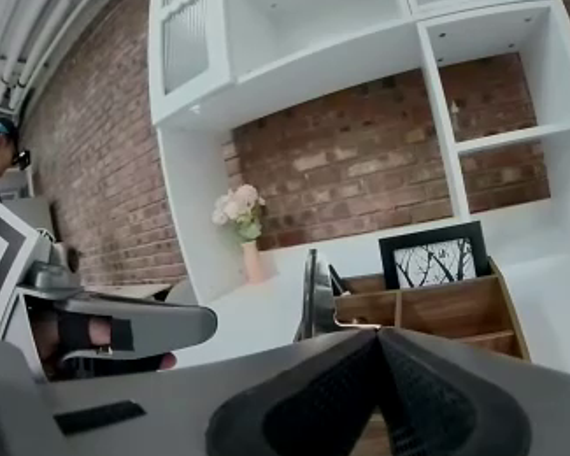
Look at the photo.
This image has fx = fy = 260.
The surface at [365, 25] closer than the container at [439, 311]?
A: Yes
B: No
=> B: No
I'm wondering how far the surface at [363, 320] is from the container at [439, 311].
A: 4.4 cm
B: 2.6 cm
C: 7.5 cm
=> C: 7.5 cm
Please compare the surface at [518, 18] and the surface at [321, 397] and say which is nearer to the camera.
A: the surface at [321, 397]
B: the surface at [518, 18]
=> A: the surface at [321, 397]
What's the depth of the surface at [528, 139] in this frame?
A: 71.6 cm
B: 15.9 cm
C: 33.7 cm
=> C: 33.7 cm
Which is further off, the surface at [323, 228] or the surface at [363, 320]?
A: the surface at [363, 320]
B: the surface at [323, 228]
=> B: the surface at [323, 228]
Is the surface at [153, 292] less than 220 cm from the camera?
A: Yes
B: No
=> A: Yes
